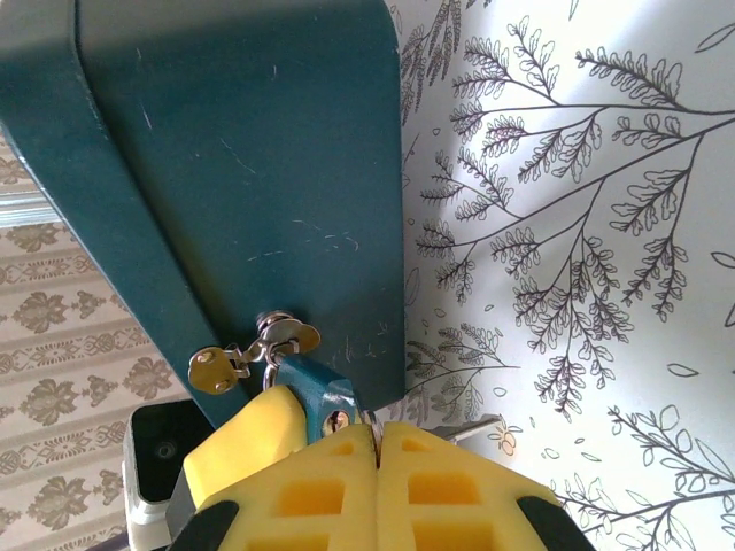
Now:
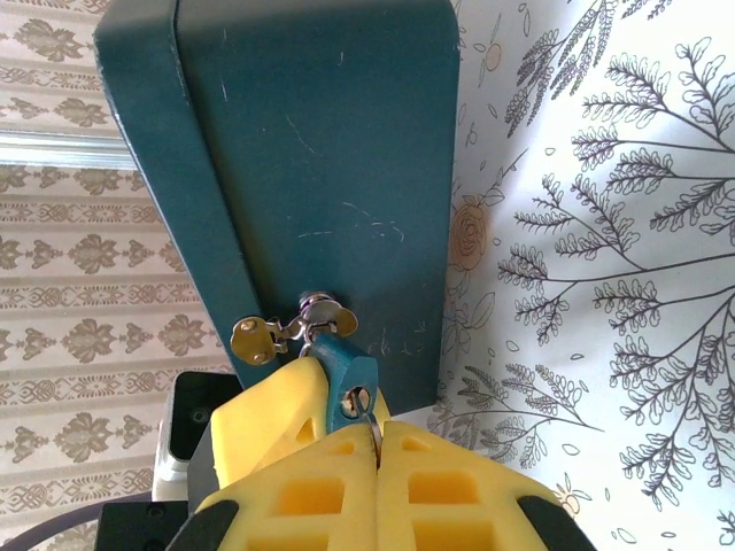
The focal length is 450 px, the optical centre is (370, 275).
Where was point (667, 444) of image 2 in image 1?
[565, 363]
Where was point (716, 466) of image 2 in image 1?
[599, 370]
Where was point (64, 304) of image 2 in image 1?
[17, 369]
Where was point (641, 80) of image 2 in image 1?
[489, 58]
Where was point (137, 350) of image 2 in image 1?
[103, 402]
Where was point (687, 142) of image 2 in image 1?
[530, 104]
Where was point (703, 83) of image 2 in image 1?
[531, 53]
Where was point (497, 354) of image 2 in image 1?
[430, 323]
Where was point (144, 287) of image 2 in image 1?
[100, 337]
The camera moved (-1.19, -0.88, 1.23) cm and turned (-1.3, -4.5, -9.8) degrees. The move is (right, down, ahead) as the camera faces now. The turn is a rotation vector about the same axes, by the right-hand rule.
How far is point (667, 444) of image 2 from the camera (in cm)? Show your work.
In image 1: (565, 363)
Lens distortion: small
Corrected for the turn = (565, 363) rotated by (1.3, 4.5, 9.8) degrees = (589, 391)
Parallax in x = 589 − 667 = -78 px
Pixels from centre = 589 − 370 = 219 px
Depth = (focal length × move right − pixels from centre × move ahead) / parallax = (450 × (-1.19) − 219 × 1.23) / (-78) = (-535.5 − 269.37) / (-78) = -804.87 / (-78) = 10.3 cm
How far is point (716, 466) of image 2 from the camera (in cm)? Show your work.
In image 1: (599, 370)
Lens distortion: small
Corrected for the turn = (599, 370) rotated by (1.3, 4.5, 9.8) degrees = (624, 405)
Parallax in x = 624 − 716 = -92 px
Pixels from centre = 624 − 370 = 254 px
Depth = (focal length × move right − pixels from centre × move ahead) / parallax = (450 × (-1.19) − 254 × 1.23) / (-92) = (-535.5 − 312.42) / (-92) = -847.92 / (-92) = 9.2 cm
